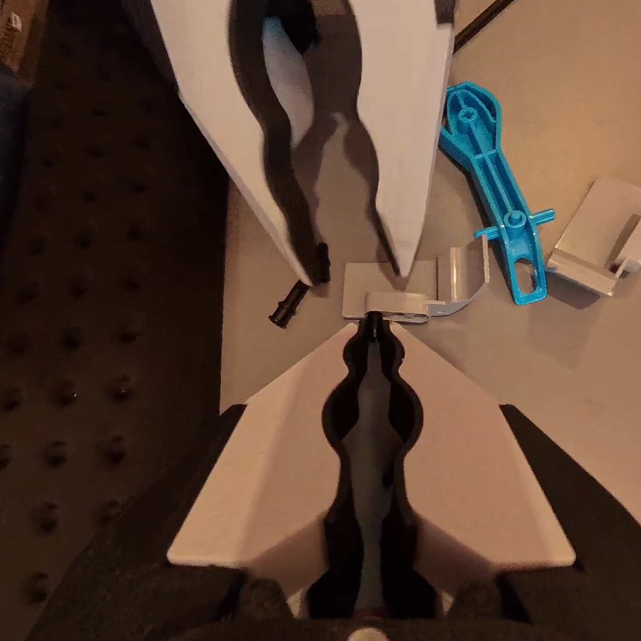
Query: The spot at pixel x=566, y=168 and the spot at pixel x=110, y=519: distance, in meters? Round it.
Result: 0.21 meters.
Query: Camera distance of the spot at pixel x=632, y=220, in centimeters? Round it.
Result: 14 centimeters.
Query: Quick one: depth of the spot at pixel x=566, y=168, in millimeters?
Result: 160 millimeters.
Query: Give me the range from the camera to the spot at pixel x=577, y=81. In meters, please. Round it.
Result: 0.17 meters.
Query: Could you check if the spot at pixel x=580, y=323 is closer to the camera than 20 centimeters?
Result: Yes.
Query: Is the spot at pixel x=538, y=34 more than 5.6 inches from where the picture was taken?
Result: Yes.
